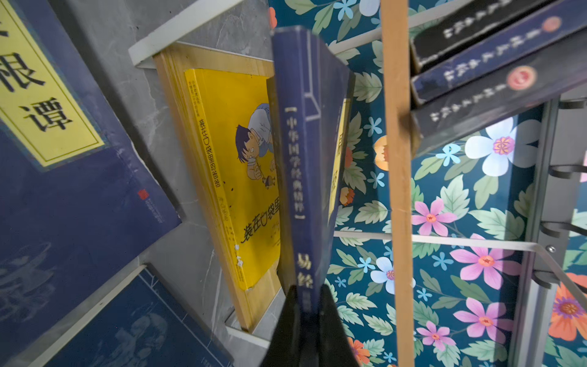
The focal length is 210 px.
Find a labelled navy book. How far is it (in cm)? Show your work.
Location: (514, 88)
Edge pixels: (492, 72), (512, 115)
Size in pixels = sqrt((512 - 492)**2 + (115 - 72)**2) = 47 px
Real size ~ 2.0 cm
Depth = focal length * real size / size in pixels = 210 * 2.0 / 47 = 8.9 cm
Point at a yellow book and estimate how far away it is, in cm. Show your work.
Location: (229, 96)
Edge pixels: (225, 71), (260, 277)
Size in pixels = sqrt((260 - 225)**2 + (277 - 71)**2) = 209 px
Real size ~ 20.9 cm
Depth = focal length * real size / size in pixels = 210 * 20.9 / 209 = 21.0 cm
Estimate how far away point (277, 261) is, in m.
0.29
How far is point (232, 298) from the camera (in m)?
0.23
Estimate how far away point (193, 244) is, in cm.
21.9
